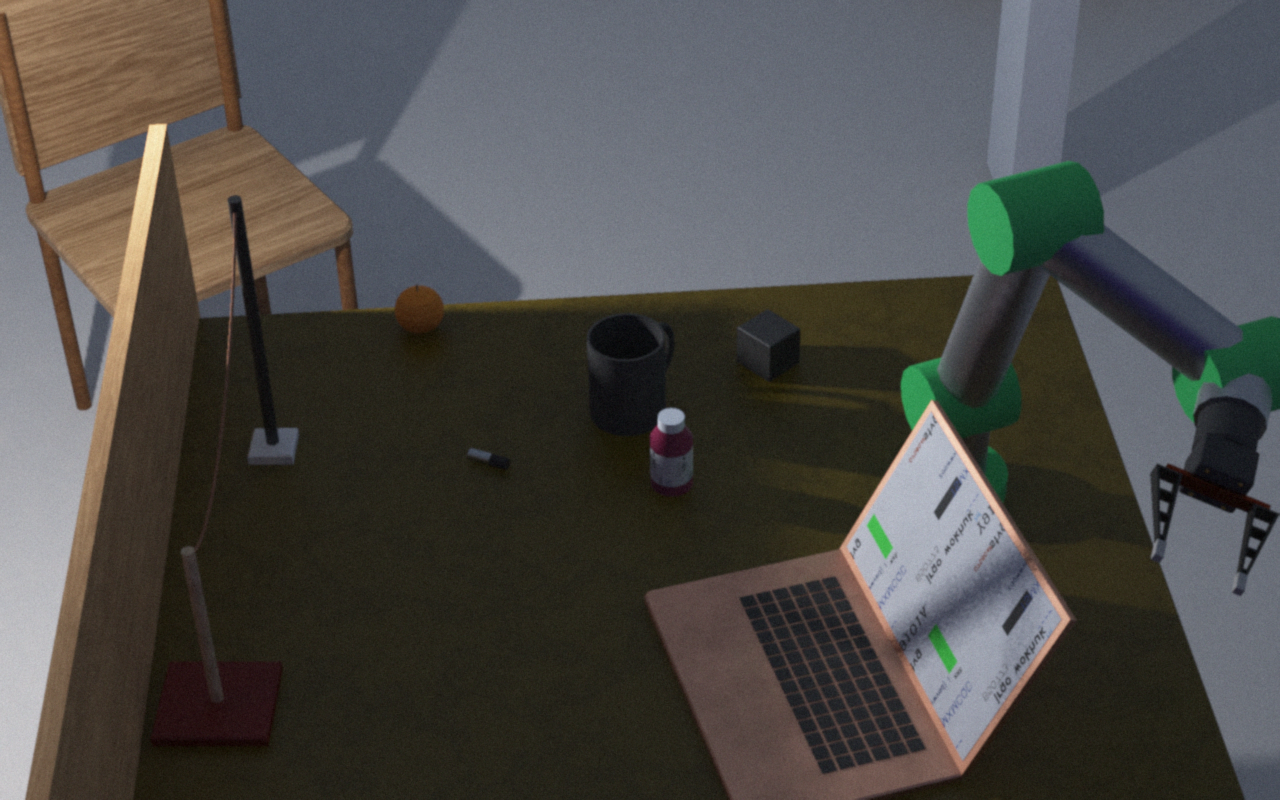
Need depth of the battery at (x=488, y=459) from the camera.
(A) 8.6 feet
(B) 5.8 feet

A

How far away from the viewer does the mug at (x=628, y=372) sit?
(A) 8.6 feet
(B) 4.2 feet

A

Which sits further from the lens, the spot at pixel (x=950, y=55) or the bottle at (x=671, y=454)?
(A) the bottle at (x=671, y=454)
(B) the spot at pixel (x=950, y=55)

B

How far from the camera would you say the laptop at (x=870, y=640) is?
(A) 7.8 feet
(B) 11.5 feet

A

